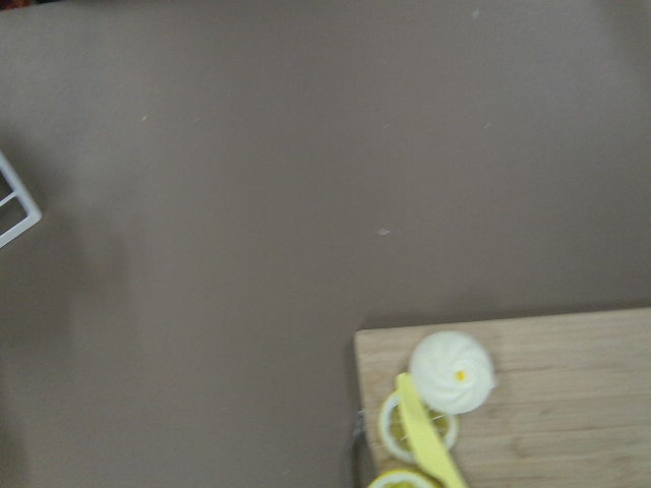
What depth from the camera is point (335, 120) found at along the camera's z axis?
0.41 metres

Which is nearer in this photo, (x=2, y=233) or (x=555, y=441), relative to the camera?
(x=555, y=441)

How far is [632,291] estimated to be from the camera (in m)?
0.38

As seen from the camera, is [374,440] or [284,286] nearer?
[374,440]

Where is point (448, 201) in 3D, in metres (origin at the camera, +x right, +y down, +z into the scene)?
(0.102, -0.038, 0.397)

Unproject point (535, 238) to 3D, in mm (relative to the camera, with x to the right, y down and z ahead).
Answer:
(173, -7, 390)

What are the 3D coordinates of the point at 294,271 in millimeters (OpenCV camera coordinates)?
(-26, 21, 396)

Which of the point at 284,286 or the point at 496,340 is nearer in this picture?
the point at 496,340

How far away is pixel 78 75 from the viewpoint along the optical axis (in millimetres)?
430

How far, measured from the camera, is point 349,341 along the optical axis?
386 mm

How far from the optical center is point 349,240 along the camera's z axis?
0.40 metres

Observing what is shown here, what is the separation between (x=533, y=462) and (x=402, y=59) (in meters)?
0.34

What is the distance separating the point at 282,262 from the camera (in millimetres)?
398

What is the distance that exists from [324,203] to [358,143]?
0.06m

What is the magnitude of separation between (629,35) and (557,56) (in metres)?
0.07

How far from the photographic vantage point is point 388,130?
0.41 m

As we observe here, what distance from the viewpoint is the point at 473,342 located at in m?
0.35

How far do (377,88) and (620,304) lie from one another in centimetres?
26.9

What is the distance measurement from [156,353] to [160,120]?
0.20 meters

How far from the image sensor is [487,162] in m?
0.40

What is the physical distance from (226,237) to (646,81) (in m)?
0.38
